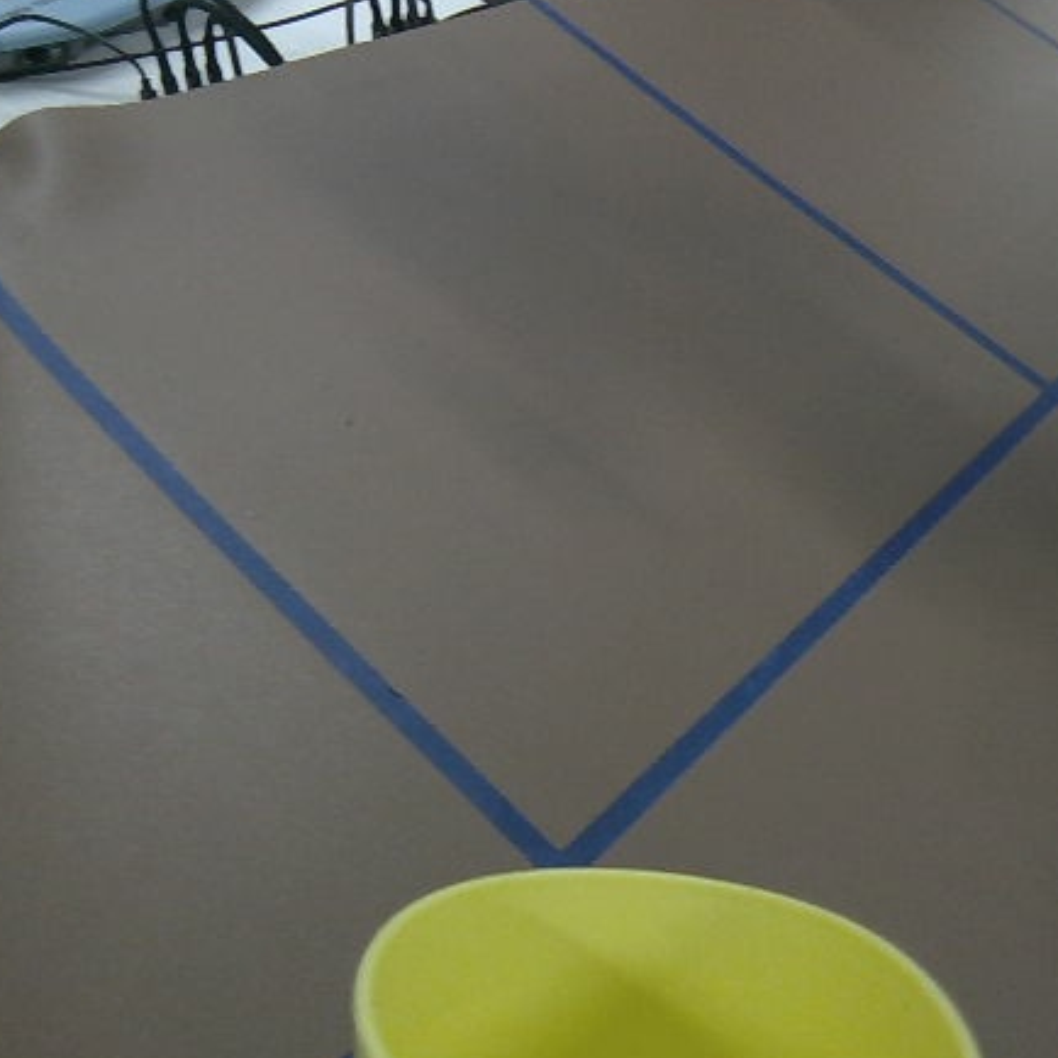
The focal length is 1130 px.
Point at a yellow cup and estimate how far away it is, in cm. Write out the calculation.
Location: (552, 1000)
Edge pixels: (357, 1001), (949, 1001)
Size in the image = 949 - 357 = 592 px
Actual size ~ 8.1 cm
Depth = focal length * actual size / size in the image = 1130 * 8.1 / 592 = 15.5 cm
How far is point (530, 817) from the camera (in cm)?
37.3
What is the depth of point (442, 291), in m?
0.519
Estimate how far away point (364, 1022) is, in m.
0.134
